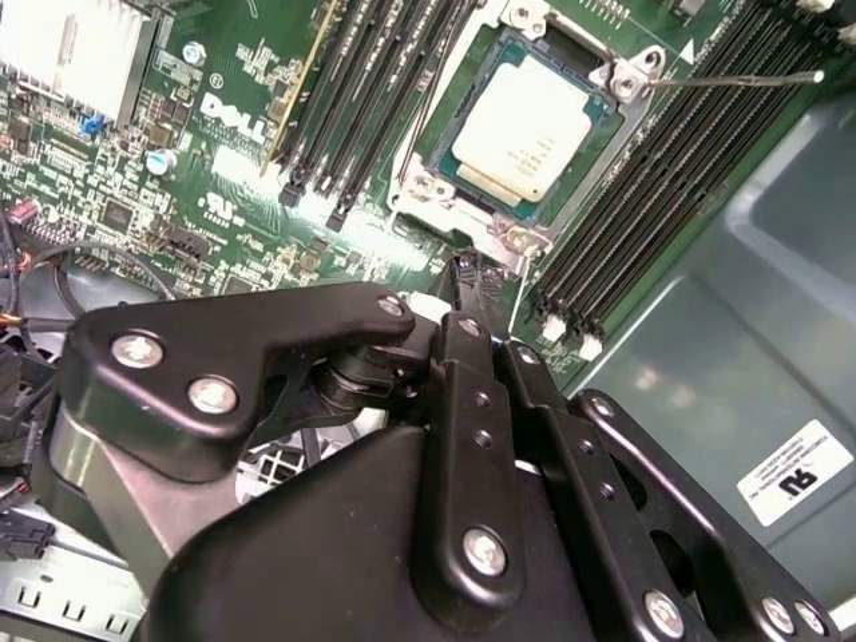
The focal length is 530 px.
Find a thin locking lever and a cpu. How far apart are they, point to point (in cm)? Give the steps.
Thin locking lever: at (734, 79), depth ~ 15.2 cm
Cpu: at (522, 123), depth ~ 19.8 cm
Difference in the image plane ~ 5.4 cm
Depth difference = 19.8 - 15.2 = 4.6 cm
Total distance = sqrt(difference in the image plane**2 + depth difference**2) = sqrt(5.4**2 + 4.6**2) = 7.1 cm
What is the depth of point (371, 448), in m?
0.081
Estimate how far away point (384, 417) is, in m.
0.119
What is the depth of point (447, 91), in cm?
19.9
